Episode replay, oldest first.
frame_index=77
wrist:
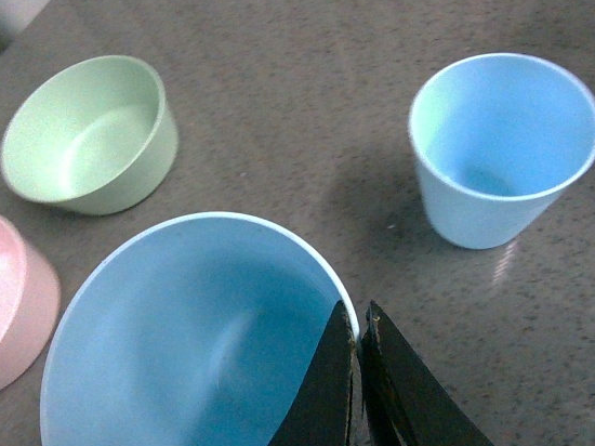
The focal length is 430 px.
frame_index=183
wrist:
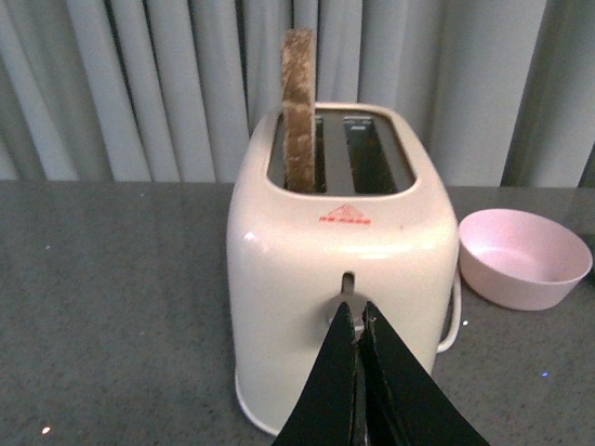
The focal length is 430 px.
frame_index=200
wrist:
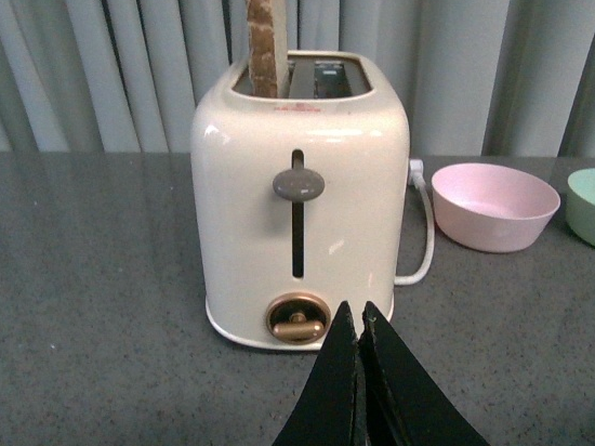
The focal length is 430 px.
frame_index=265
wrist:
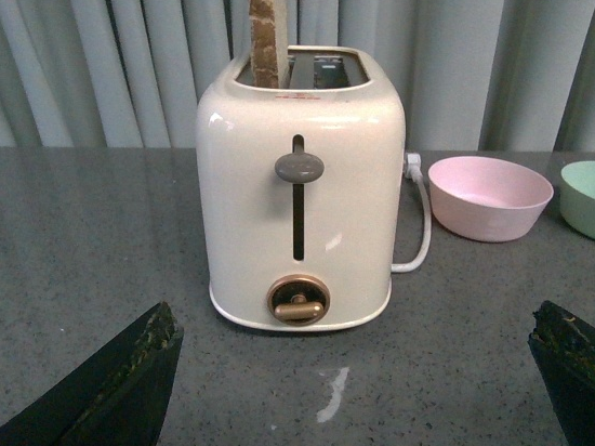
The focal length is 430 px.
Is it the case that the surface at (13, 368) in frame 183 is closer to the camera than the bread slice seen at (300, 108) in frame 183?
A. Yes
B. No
B
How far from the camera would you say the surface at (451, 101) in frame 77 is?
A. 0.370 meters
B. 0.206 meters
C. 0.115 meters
B
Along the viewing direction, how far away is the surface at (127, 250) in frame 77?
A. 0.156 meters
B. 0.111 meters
B
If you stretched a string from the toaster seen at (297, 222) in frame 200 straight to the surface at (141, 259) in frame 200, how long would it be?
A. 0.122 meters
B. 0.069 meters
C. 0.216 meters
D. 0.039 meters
C
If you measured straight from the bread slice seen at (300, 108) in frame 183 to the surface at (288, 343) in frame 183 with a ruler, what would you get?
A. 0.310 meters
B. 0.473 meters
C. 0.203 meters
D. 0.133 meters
D
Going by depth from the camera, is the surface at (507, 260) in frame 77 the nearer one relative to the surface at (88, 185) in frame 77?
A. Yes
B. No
A
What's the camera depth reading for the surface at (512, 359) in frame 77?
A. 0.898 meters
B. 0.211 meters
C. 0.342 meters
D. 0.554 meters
B
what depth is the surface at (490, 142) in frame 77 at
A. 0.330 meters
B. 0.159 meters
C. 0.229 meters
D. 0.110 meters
C
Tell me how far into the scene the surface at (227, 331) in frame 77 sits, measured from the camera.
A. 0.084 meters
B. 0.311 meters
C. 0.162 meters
C
